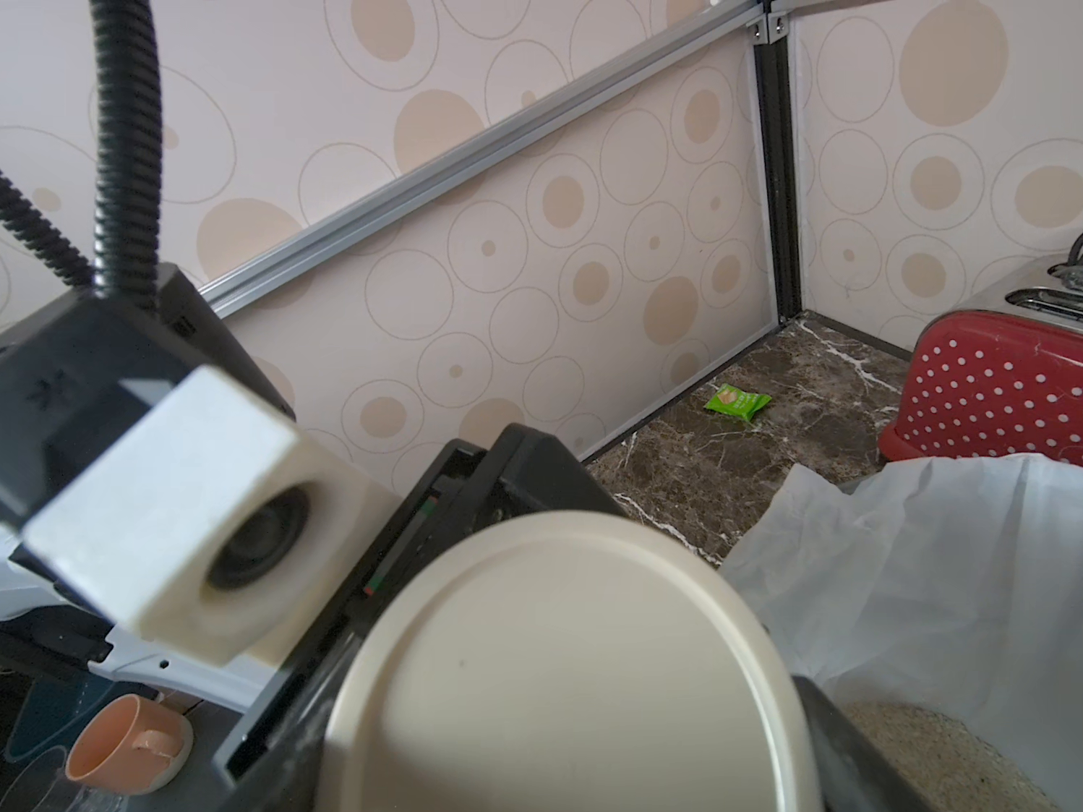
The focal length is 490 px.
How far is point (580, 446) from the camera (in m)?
0.83
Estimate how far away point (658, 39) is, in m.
0.57
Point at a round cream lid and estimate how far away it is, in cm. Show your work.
Pixel: (570, 718)
Edges: (341, 689), (794, 689)
Span in the image = 794 - 341 = 453 px
True span ~ 7.6 cm
Distance = focal length * true span / span in the image = 490 * 7.6 / 453 = 8.2 cm
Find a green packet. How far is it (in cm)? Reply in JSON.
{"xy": [734, 402], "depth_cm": 71.6}
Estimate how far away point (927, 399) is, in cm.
49.6
